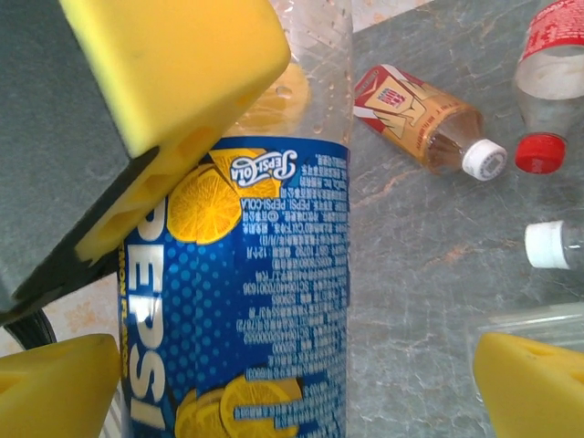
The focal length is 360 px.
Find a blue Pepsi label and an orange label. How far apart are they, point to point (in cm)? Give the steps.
Blue Pepsi label: pixel (234, 273), depth: about 7.3 cm
Orange label: pixel (404, 109), depth: about 33.2 cm
Offset across the image: about 16.0 cm
Depth offset = 33.2 - 7.3 = 25.9 cm
Distance = sqrt(offset across the image^2 + depth offset^2) = sqrt(16.0^2 + 25.9^2) = 30.4 cm
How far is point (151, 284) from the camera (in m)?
0.077
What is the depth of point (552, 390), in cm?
6.7
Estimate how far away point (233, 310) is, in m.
0.073
